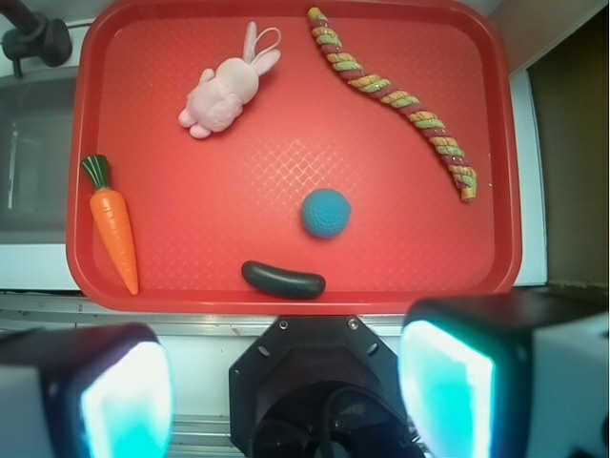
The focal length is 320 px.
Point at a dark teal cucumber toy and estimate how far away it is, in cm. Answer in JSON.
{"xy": [283, 280], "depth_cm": 26.1}
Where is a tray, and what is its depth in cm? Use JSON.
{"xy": [238, 191], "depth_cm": 28.2}
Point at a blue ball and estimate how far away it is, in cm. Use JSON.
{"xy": [326, 213], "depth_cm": 24.6}
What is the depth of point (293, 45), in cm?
29.2
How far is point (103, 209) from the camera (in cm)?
25.3
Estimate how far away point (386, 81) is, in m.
0.277
